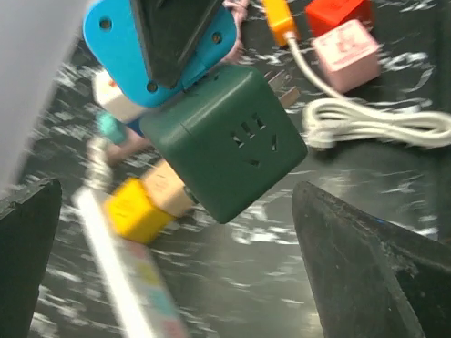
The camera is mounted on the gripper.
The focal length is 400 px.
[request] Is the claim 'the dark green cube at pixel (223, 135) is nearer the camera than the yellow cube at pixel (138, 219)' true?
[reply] yes
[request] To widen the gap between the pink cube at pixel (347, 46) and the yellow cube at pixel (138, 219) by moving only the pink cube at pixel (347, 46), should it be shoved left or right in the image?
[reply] right
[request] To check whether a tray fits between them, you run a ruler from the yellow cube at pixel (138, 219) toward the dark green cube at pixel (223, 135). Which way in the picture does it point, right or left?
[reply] right
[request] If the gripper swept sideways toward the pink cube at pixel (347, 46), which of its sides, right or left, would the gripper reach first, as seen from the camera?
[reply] left
